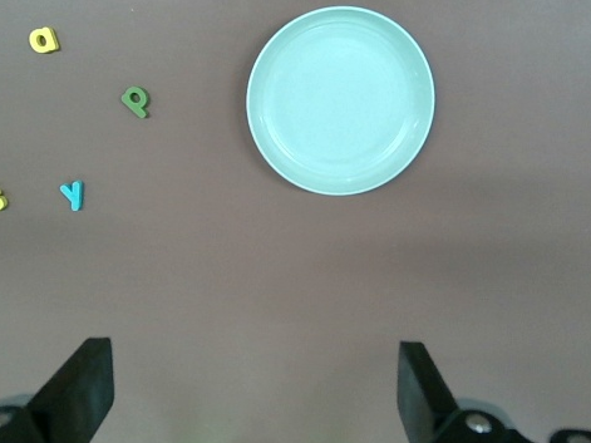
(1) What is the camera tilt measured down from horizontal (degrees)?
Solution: Roughly 70°
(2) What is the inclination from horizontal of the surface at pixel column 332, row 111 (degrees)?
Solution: Roughly 1°
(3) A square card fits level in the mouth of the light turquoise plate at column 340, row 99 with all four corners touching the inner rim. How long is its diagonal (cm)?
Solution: Roughly 19 cm
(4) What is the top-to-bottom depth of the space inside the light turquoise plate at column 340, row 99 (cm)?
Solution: Roughly 2 cm
